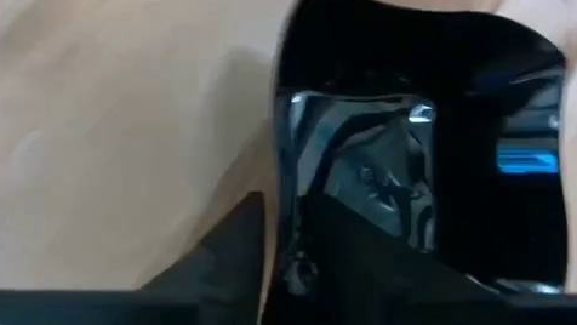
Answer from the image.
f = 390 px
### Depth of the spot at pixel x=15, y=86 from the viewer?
I'd estimate 9.6 cm.

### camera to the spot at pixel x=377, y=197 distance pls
Approximately 10.7 cm.

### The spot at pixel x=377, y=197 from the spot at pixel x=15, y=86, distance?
9.9 cm or so.

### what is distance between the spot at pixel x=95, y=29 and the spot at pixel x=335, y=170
It's about 7.6 cm.

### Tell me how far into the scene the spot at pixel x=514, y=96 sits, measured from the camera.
Roughly 10.9 cm.

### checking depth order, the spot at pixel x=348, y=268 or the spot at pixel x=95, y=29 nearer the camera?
The spot at pixel x=348, y=268, it seems.

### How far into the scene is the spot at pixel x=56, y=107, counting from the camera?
9.9 cm, roughly.

